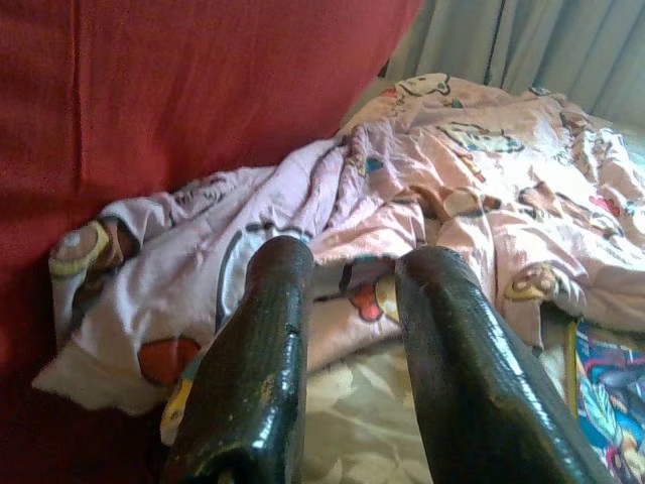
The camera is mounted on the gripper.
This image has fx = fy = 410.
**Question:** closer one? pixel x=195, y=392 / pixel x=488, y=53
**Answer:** Pixel x=195, y=392.

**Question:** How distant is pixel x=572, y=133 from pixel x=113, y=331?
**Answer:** Straight line: 112.8 centimeters.

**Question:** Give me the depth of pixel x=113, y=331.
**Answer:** 36.5 centimeters.

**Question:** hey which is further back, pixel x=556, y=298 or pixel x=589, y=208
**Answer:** Pixel x=589, y=208 sits farther back.

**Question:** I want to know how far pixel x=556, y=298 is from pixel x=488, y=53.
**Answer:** About 122.5 centimeters, straight-line.

